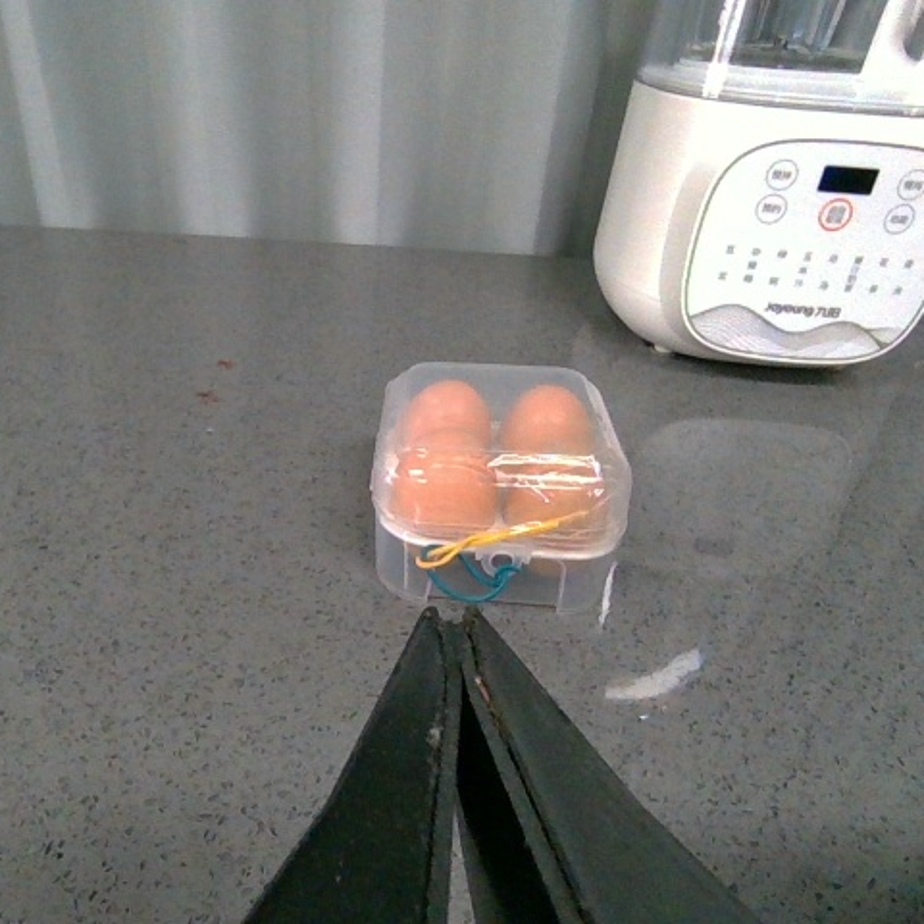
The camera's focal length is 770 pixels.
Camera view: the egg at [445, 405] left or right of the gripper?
For the egg at [445, 405], it's right.
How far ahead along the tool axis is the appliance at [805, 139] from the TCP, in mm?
About 378mm along the axis.
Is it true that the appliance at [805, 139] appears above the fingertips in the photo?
Yes.
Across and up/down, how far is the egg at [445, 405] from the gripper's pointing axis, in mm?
You'd move 23mm to the right and 69mm down.
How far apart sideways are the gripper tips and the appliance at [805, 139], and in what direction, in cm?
For the appliance at [805, 139]: 23.2cm to the right.
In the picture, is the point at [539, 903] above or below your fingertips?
The point at [539, 903] appears below the fingertips in the picture.
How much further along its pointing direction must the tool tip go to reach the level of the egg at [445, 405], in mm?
Looks like 220mm.
